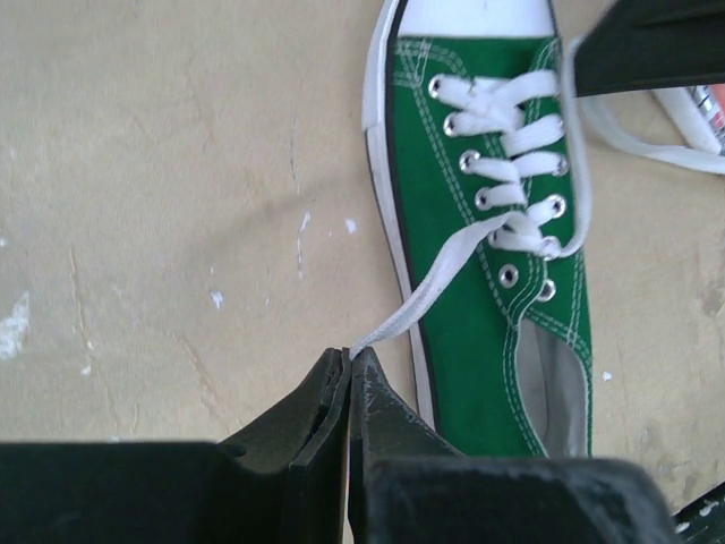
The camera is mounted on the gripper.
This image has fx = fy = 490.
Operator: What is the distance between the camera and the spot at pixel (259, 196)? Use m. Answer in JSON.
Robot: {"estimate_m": 0.227}
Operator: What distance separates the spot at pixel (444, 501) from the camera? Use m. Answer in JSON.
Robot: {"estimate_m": 0.030}
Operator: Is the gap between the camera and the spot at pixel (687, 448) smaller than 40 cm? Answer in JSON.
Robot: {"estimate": true}
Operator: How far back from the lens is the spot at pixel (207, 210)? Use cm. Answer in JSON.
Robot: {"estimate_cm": 22.3}
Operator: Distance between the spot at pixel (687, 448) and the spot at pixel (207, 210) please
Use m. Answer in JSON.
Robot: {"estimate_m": 0.294}
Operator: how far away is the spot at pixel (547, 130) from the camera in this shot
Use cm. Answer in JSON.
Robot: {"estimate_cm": 19.4}
